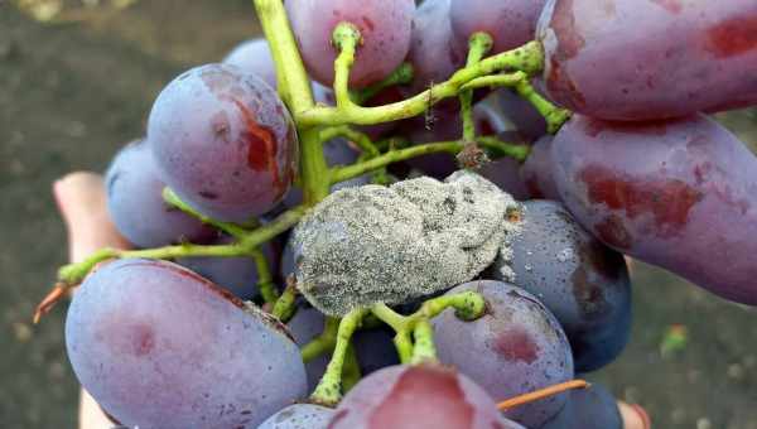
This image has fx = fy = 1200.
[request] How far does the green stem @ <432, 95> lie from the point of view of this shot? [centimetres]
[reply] 13.4 centimetres
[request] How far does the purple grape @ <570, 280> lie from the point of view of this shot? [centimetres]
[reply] 14.4 centimetres
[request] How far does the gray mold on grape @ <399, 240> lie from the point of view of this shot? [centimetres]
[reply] 13.7 centimetres
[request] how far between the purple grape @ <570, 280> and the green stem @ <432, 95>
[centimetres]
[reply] 2.9 centimetres
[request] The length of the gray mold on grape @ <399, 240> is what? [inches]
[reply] 1.0 inches
